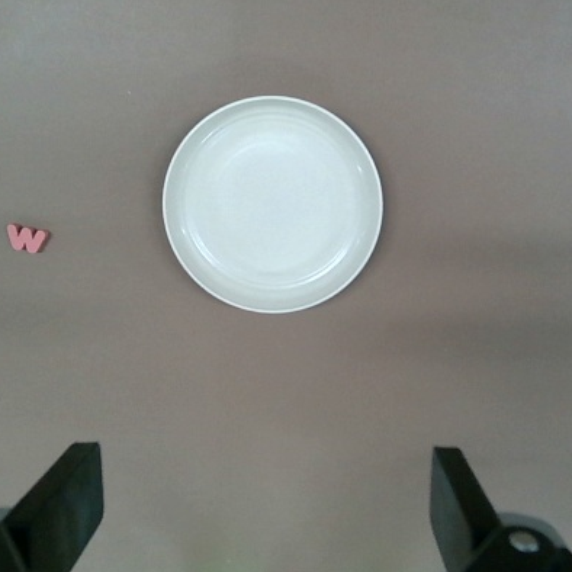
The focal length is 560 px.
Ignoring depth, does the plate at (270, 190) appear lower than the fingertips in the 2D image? no
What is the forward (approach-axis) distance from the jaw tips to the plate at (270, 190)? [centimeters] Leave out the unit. 37.0
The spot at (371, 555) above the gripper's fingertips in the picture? no
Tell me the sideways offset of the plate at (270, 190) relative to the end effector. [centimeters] 2.1 to the left
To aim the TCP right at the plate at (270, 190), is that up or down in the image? up
